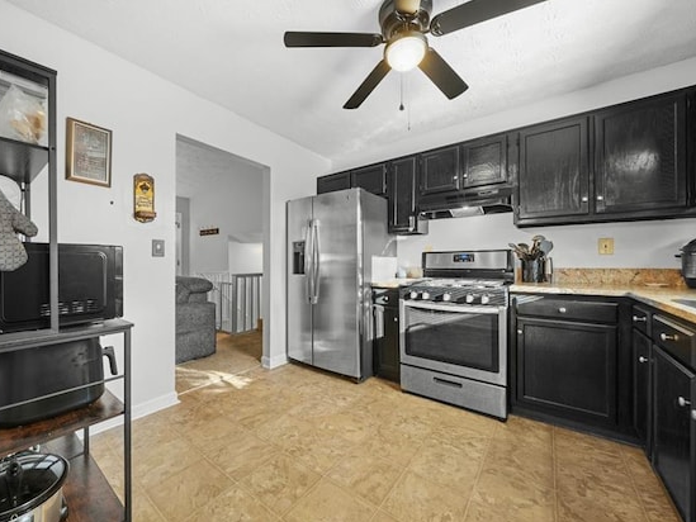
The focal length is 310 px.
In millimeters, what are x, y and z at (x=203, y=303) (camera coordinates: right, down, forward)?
(-1703, 497, 3521)

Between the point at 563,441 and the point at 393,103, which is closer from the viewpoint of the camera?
the point at 563,441

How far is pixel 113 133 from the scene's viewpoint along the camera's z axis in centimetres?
199

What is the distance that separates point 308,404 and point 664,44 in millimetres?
3413

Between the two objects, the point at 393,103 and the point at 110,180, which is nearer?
the point at 110,180

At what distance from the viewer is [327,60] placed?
211 cm

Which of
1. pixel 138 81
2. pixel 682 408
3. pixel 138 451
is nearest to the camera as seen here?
pixel 682 408

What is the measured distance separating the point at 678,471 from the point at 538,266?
1.51m

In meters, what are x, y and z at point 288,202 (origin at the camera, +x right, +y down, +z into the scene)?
(-0.67, -0.65, 3.36)

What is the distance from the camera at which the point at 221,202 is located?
18.5ft

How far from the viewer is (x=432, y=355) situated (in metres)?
2.53

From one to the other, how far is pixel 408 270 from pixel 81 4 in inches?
125

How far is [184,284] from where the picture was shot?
3.44 m

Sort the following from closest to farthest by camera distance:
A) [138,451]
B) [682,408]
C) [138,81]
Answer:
[682,408], [138,451], [138,81]

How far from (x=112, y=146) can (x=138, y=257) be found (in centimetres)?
76

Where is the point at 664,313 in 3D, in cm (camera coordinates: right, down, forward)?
(144, 24, 151)

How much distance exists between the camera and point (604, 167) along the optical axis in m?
2.32

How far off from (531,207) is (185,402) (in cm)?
313

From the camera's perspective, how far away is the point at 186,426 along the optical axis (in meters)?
2.02

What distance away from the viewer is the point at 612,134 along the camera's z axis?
2286mm

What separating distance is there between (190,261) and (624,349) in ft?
21.5

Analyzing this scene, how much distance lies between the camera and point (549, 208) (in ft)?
8.19

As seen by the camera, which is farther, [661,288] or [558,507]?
[661,288]
